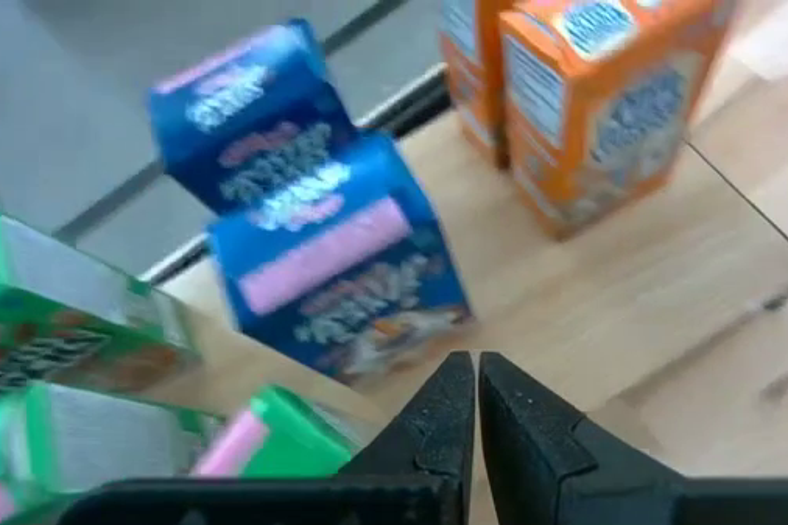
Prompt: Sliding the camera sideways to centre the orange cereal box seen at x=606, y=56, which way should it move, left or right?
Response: right

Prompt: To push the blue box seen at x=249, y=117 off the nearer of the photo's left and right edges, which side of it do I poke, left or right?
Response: right

